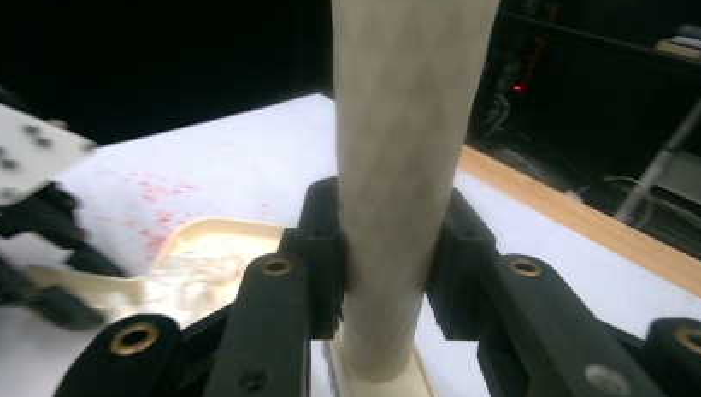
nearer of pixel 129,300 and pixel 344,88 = pixel 344,88
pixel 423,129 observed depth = 6.2 cm
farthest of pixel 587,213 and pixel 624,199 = pixel 624,199
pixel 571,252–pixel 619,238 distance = 9.9 cm
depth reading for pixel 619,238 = 40.8 cm
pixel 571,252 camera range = 35.6 cm
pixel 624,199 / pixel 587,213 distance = 125.8 cm
